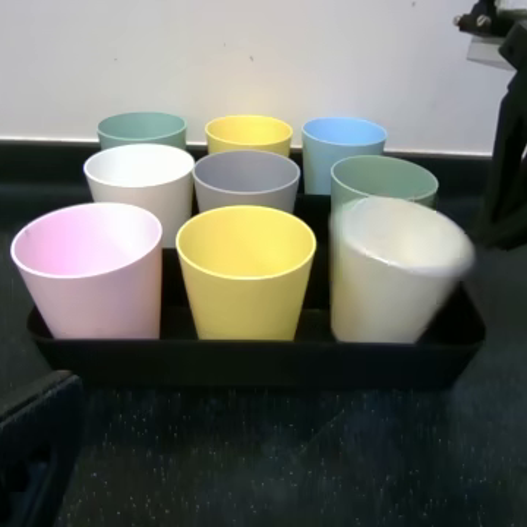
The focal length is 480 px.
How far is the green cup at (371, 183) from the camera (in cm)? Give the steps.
True span: about 7.8 cm
Opposite edges: (331, 185), (437, 180)
Apparent span = sqrt((437 - 331)^2 + (185 - 180)^2) = 106 px
Distance from the camera = focal length * true span / apparent span = 480 * 7.8 / 106 = 35.3 cm
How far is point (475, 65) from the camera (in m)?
0.446
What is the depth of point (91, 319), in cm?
24.7
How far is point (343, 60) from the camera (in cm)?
43.6
